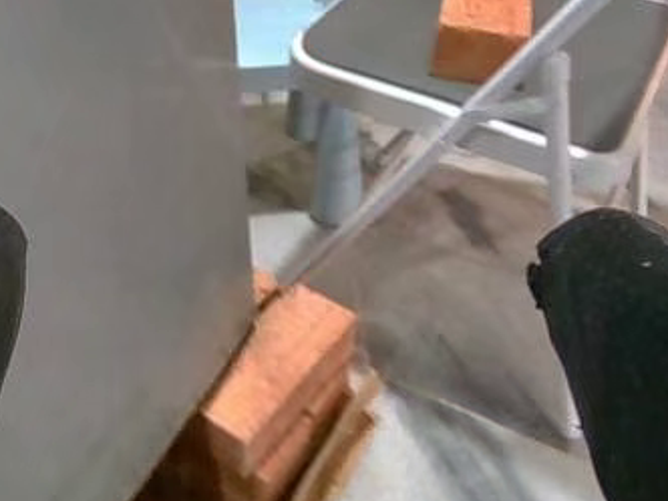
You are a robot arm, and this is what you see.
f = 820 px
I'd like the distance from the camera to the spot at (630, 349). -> I'd say 8.7 centimetres.
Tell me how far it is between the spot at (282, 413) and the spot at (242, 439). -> About 5.9 centimetres, straight-line.
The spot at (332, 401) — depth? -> It's roughly 92.6 centimetres from the lens.
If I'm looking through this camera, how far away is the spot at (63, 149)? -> That's 47.6 centimetres.
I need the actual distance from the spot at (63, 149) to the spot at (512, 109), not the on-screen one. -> ~47.4 centimetres
